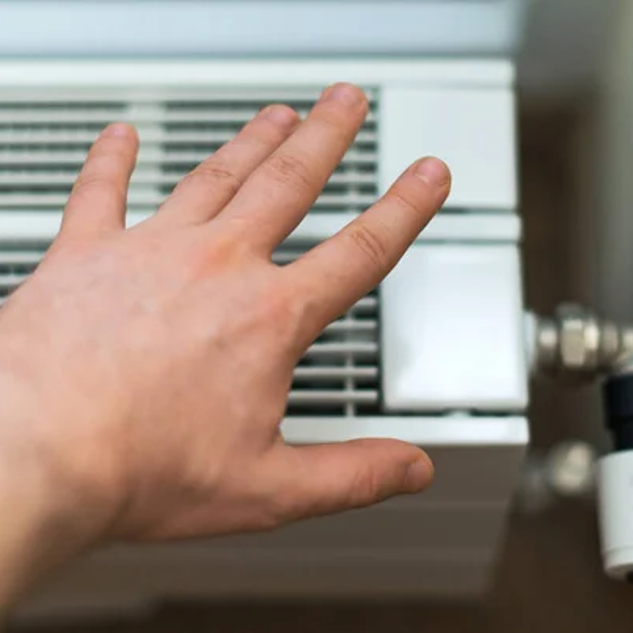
Of the spot at pixel x=18, y=497 and the spot at pixel x=32, y=176, the one farther from the camera is the spot at pixel x=32, y=176.
Measured in 3D, the distance from the spot at pixel x=32, y=176 to the metal nut at pixel x=577, y=340 is 25.9 centimetres.
Between the spot at pixel x=52, y=150 and the spot at pixel x=558, y=344, the distance is 25.2 centimetres.
The depth of the metal nut at pixel x=577, y=340 is 78.0 centimetres.
The estimated depth of the spot at pixel x=52, y=150 from the camera is 81.0 centimetres.
